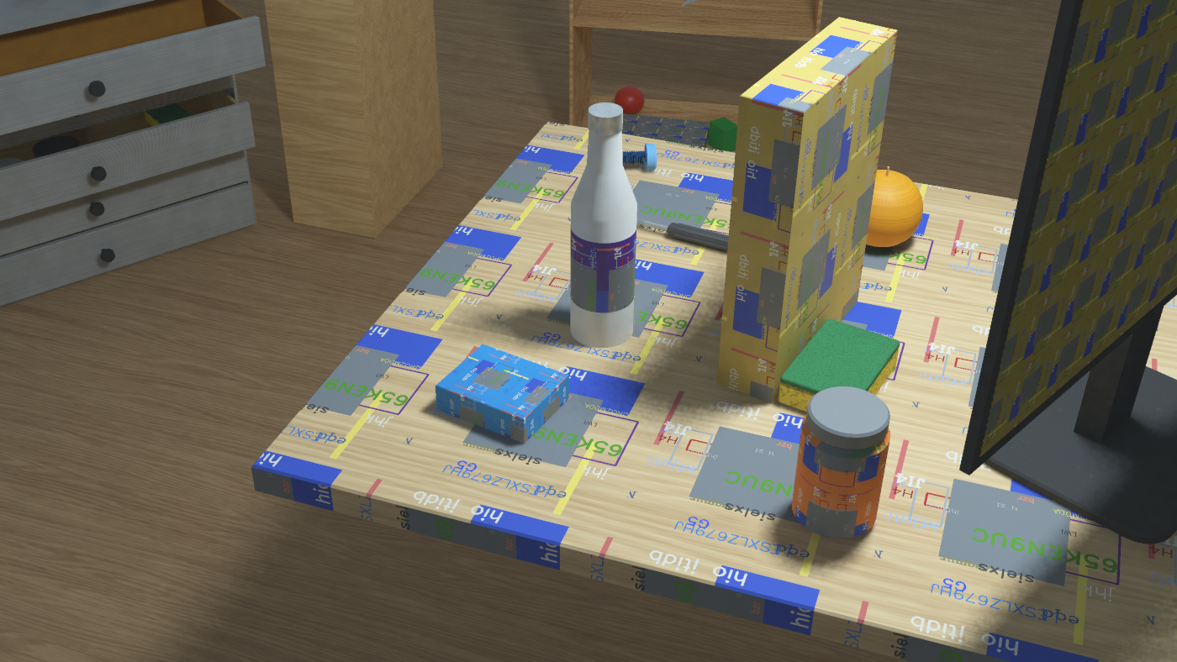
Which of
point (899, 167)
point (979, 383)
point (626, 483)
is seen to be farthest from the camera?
point (899, 167)

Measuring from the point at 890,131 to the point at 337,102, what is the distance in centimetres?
135.0

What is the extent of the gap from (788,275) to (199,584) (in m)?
1.210

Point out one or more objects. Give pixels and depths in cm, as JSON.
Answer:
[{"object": "bottle", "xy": [603, 237], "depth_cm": 120.6}, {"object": "jar", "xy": [841, 462], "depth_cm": 101.5}]

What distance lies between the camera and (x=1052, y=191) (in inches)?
31.70

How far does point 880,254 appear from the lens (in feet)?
4.654

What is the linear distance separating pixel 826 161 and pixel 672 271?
295mm

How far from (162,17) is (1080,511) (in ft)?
6.756

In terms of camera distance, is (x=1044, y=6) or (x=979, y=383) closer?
(x=979, y=383)

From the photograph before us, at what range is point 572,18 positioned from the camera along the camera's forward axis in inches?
115.56

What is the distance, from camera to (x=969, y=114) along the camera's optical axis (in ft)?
10.881

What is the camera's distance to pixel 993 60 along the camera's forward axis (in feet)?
11.777

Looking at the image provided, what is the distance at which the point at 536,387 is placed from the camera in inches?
46.36

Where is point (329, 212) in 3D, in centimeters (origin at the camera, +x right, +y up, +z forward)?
(-53.7, 24.6, 280.5)

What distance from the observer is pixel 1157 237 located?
0.991 meters

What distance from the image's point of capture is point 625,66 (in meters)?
3.532

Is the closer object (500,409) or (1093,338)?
(1093,338)

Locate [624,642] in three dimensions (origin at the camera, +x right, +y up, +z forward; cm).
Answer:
(5.0, -43.9, 190.9)
